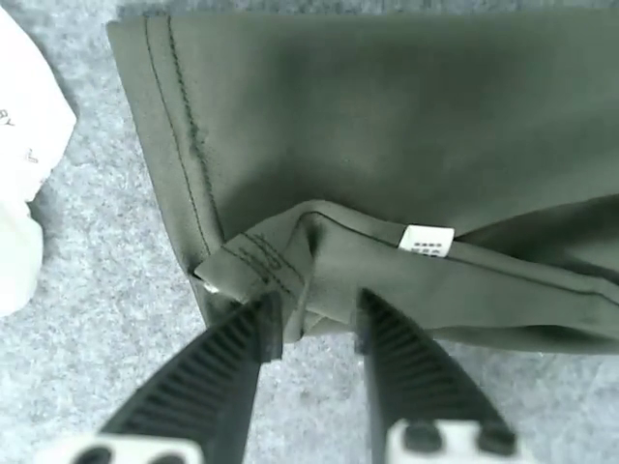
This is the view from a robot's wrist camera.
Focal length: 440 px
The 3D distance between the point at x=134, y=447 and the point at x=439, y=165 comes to 119 mm.
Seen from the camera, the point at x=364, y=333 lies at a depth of 114 mm.
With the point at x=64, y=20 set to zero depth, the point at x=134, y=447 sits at -64 mm.
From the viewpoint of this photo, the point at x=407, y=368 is 96 mm away.
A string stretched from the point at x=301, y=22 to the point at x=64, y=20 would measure 74 mm.
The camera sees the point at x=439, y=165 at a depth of 146 mm.
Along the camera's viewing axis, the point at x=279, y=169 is 147 mm out.
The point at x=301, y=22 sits 135 mm from the camera.
